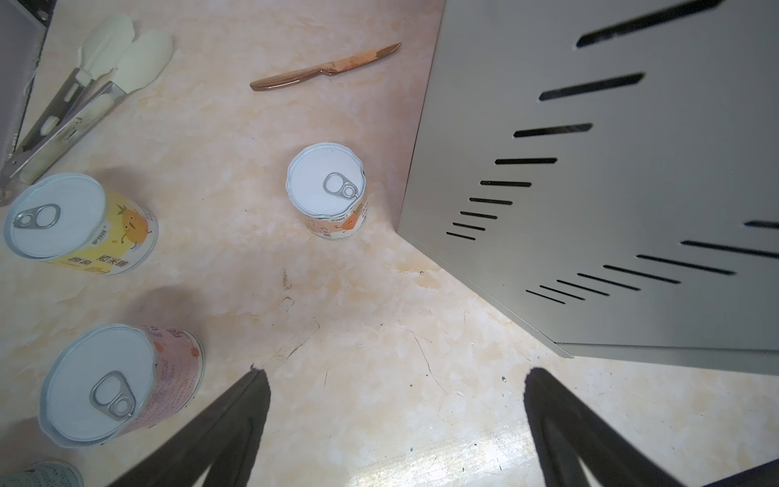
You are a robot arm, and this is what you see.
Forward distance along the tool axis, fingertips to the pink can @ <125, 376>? 7.4 cm
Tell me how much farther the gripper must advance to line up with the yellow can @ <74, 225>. 14.8 cm
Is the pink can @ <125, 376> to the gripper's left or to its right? left
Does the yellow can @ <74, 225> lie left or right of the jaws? left
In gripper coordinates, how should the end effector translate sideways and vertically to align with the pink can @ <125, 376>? 19.3 cm left and 8.8 cm down
